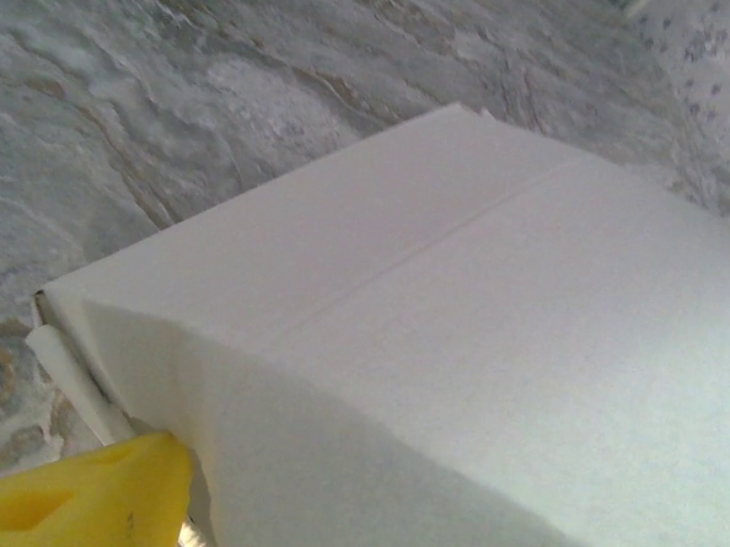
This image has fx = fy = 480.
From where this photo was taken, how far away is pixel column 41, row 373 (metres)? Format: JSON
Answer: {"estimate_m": 0.119}
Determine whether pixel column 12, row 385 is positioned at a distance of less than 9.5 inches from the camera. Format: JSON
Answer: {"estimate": true}
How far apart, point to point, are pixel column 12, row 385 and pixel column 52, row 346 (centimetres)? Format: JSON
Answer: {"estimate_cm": 1.3}
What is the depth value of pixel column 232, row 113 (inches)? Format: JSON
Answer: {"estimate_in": 7.5}
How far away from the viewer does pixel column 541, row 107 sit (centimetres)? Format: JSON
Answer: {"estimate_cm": 33.3}
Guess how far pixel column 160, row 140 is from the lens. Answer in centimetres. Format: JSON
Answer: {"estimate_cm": 16.8}
